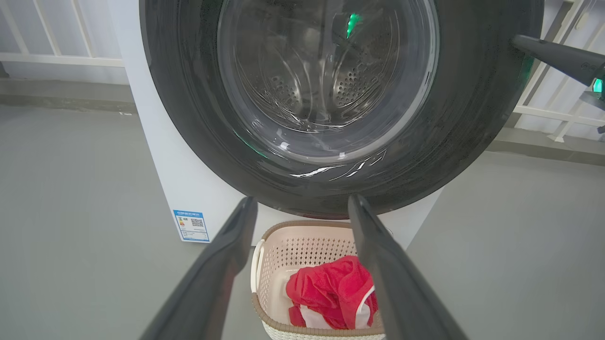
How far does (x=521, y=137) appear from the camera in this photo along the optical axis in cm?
127.3

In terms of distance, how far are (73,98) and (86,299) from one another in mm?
987

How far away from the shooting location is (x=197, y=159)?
42.8cm

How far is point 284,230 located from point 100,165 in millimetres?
688

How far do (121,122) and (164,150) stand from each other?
0.78 metres

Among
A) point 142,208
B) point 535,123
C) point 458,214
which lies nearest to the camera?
point 142,208

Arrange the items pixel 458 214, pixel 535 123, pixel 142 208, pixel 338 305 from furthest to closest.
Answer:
1. pixel 535 123
2. pixel 458 214
3. pixel 142 208
4. pixel 338 305

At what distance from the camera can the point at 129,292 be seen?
1.524 feet

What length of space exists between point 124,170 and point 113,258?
34.2 centimetres

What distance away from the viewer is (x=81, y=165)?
716 mm

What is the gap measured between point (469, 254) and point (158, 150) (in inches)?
35.24

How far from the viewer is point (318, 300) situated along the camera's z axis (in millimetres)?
442

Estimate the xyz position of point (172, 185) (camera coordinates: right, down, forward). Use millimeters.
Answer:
(-266, 9, 467)

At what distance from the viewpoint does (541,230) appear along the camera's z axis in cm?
89.0

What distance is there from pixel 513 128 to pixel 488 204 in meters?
0.66

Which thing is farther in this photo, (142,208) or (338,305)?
(142,208)

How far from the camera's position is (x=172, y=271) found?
1.683ft

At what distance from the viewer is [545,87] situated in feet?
3.71

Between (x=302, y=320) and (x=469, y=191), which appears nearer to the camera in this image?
(x=302, y=320)

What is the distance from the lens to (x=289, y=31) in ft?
1.12

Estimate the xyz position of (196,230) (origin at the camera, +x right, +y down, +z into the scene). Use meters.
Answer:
(-0.255, 0.120, 0.549)

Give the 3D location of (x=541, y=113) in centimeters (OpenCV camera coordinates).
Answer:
(130.2, -37.2, 119.6)

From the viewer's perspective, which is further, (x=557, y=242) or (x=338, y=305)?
(x=557, y=242)
